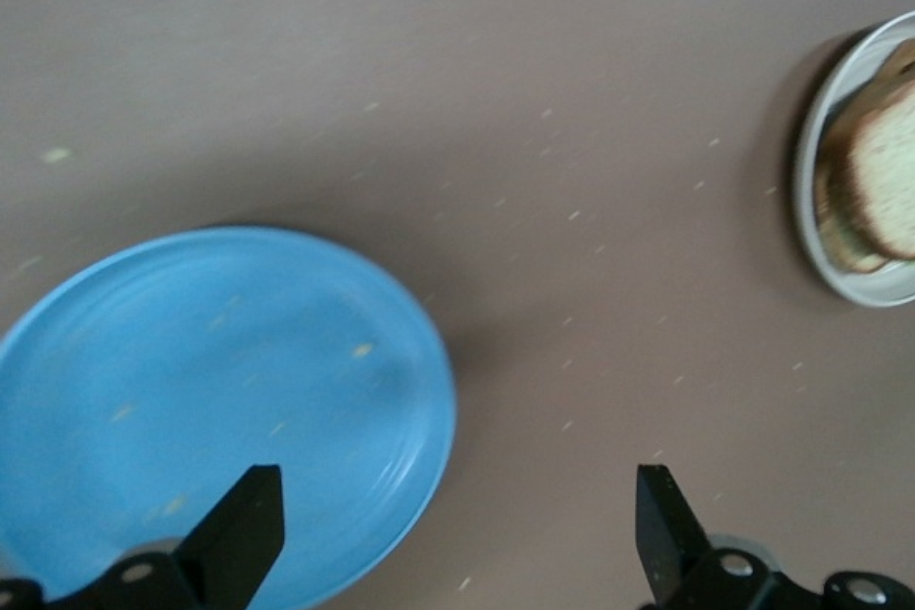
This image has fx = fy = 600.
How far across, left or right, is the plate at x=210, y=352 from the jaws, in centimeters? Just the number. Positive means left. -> 12.4
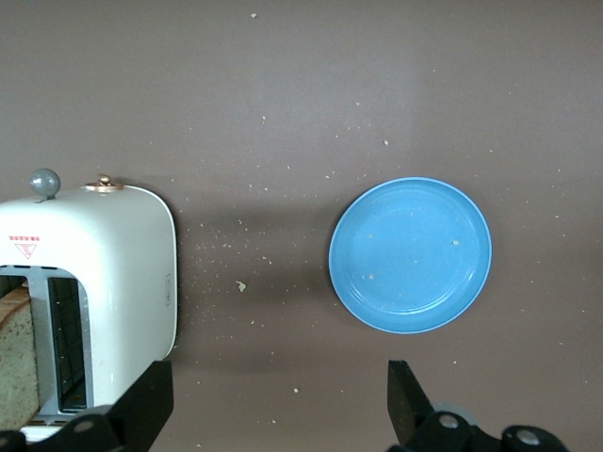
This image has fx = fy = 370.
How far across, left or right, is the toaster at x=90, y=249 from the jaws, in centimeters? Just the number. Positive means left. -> 16.4
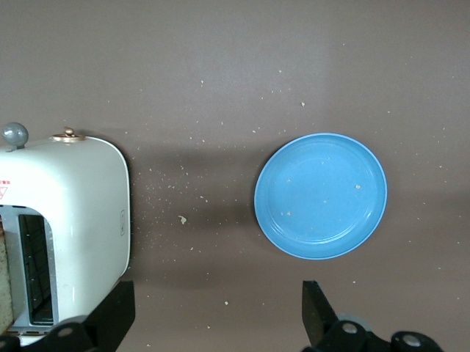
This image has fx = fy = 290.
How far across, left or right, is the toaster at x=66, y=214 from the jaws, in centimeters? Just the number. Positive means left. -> 16.0
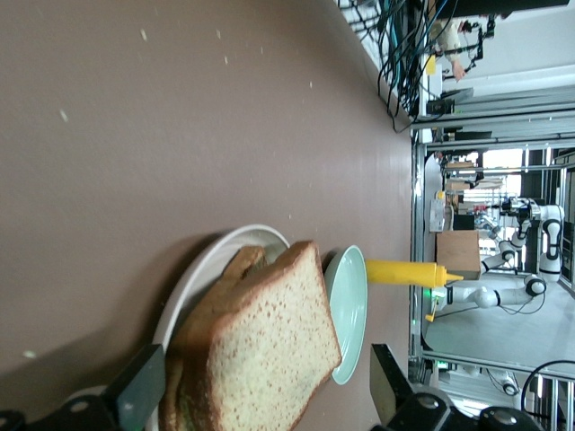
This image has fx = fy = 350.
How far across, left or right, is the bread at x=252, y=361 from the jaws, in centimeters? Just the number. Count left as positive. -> 1.3
